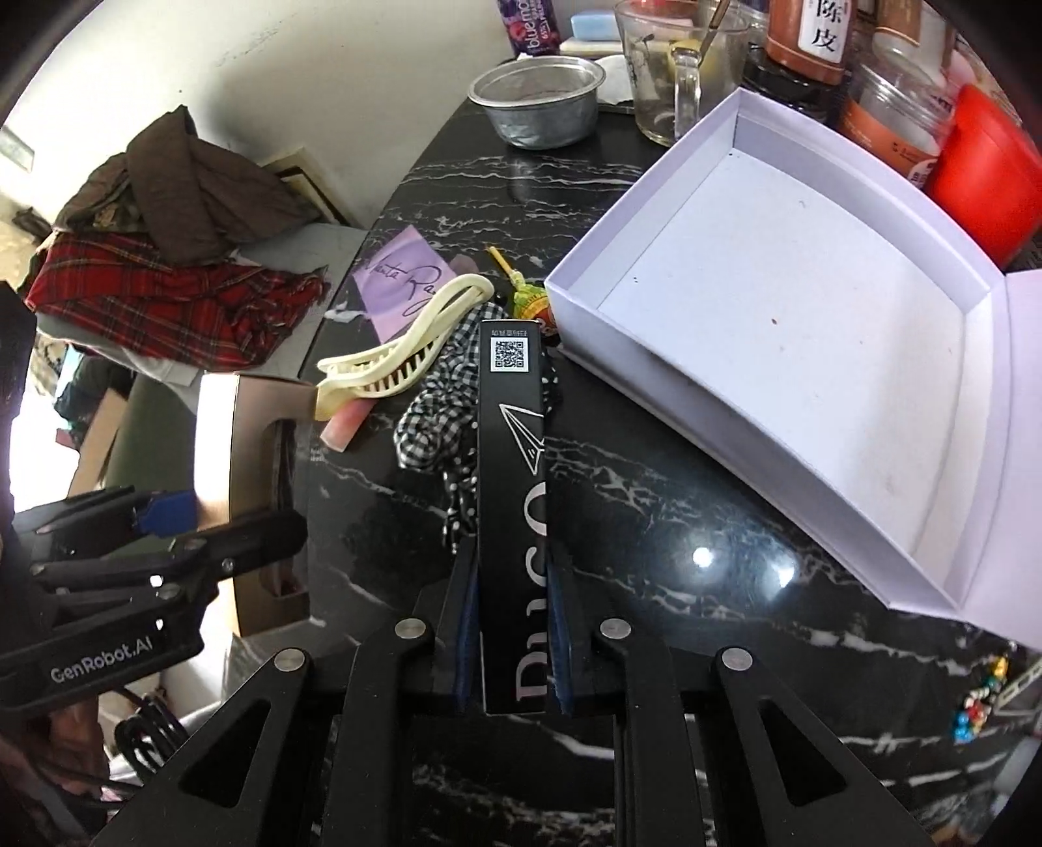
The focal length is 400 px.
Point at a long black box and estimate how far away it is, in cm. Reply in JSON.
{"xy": [512, 466], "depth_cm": 10.7}
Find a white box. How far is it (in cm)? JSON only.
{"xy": [772, 292], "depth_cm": 17.1}
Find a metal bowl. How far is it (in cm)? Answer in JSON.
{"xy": [540, 104], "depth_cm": 18.3}
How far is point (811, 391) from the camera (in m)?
0.156
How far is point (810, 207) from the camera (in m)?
0.175
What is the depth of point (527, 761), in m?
0.150
